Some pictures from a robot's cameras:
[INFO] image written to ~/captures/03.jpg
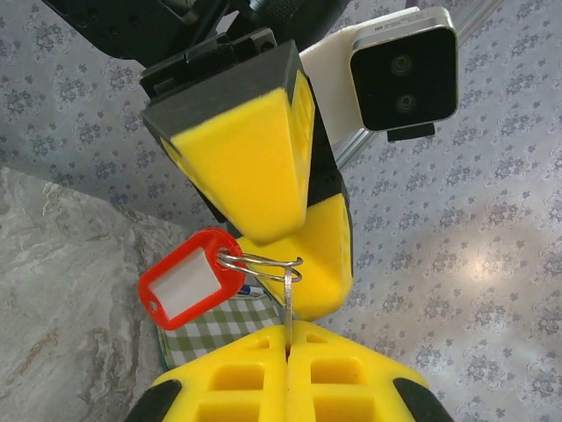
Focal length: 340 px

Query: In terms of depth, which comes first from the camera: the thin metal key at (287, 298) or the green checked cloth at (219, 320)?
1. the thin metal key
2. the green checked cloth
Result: 1. the thin metal key
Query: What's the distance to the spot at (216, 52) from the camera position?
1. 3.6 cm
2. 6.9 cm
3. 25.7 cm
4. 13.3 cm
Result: 4. 13.3 cm
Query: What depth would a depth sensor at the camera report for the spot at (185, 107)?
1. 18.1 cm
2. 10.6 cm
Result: 2. 10.6 cm
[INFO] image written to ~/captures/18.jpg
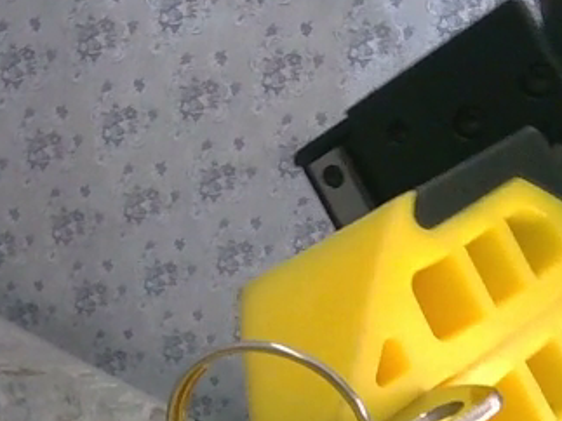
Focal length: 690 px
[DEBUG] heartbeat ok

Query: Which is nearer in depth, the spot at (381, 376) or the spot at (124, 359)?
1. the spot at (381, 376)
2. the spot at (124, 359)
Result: 1. the spot at (381, 376)
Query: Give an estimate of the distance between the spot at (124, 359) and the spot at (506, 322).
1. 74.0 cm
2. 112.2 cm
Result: 1. 74.0 cm
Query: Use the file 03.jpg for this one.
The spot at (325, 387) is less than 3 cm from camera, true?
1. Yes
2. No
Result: 2. No
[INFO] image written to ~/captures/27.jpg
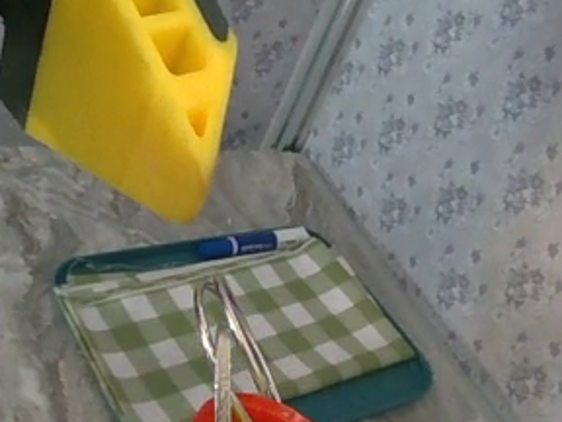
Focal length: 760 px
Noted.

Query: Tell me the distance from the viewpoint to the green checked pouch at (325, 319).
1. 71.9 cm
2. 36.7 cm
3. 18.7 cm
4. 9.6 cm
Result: 1. 71.9 cm
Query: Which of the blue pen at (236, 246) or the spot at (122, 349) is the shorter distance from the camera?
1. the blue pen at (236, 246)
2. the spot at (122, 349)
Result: 2. the spot at (122, 349)
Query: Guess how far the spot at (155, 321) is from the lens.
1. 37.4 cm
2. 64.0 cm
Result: 2. 64.0 cm
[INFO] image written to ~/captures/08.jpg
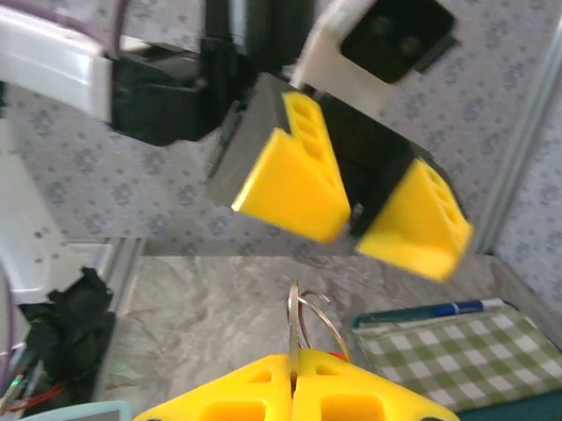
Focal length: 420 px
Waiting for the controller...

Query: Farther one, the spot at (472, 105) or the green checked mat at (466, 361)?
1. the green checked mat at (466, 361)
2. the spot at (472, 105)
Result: 2. the spot at (472, 105)
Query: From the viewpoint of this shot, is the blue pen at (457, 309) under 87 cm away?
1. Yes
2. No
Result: 1. Yes
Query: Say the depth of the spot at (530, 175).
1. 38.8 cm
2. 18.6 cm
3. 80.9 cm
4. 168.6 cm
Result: 3. 80.9 cm
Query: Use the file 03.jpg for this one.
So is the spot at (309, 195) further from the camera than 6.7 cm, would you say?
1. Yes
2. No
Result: 1. Yes
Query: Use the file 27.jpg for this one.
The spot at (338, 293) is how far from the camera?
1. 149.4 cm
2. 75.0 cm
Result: 2. 75.0 cm
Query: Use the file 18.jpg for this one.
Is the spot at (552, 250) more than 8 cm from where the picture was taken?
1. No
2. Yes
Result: 2. Yes
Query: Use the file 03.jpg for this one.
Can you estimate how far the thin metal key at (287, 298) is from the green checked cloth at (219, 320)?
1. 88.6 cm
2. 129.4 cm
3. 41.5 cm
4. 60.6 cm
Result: 4. 60.6 cm
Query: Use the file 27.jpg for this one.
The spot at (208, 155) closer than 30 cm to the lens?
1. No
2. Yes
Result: 2. Yes
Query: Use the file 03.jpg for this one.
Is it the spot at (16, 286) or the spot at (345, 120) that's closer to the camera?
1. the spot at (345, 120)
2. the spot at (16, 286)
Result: 1. the spot at (345, 120)
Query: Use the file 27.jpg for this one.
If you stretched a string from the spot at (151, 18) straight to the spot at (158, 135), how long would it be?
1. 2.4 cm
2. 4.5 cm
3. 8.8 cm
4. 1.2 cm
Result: 1. 2.4 cm
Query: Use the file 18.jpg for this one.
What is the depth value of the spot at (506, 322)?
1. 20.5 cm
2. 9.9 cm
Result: 2. 9.9 cm
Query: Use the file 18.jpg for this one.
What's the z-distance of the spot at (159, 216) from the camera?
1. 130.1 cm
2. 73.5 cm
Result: 2. 73.5 cm
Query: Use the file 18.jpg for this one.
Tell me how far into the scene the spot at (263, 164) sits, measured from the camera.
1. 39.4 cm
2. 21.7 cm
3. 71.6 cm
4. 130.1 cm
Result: 3. 71.6 cm
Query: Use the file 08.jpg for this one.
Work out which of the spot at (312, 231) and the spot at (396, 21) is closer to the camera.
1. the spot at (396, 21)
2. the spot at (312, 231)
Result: 2. the spot at (312, 231)
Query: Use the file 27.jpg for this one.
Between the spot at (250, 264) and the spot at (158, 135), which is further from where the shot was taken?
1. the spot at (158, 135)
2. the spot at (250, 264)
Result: 2. the spot at (250, 264)
